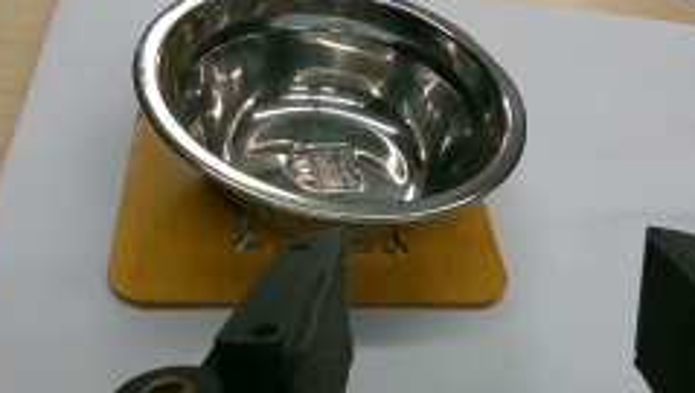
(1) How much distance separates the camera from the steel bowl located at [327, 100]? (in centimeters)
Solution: Approximately 28 centimeters
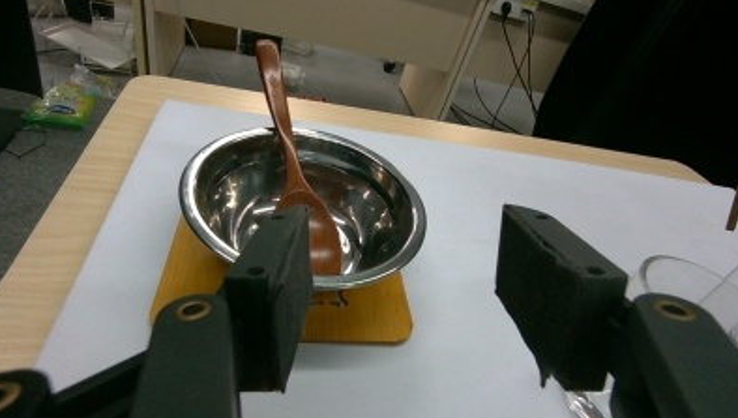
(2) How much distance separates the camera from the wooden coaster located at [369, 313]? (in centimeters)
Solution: Approximately 24 centimeters
